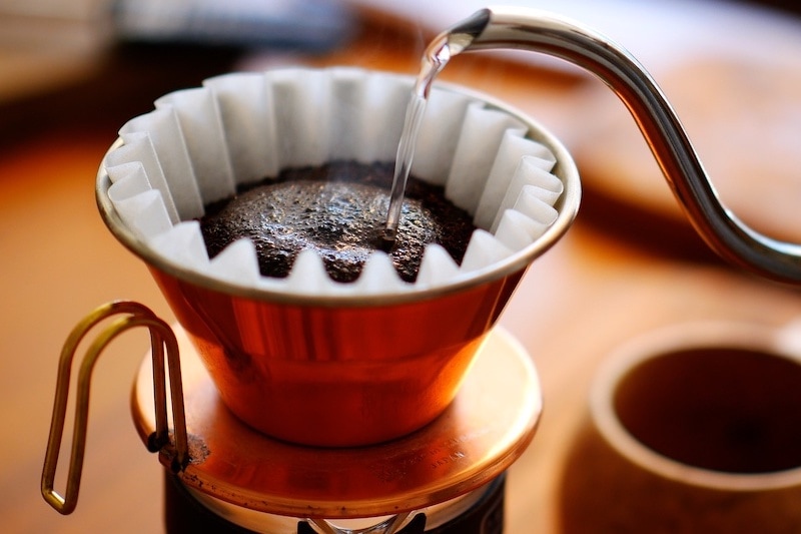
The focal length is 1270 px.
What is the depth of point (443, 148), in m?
0.362
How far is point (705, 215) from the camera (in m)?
0.319
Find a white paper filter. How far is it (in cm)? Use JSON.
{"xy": [311, 136], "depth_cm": 36.6}
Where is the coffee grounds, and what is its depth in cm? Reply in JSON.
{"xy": [336, 219], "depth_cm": 32.1}
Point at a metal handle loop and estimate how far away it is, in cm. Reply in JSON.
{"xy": [83, 385], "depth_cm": 28.6}
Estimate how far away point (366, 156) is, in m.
0.369
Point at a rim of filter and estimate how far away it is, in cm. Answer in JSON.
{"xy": [391, 297], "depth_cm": 26.3}
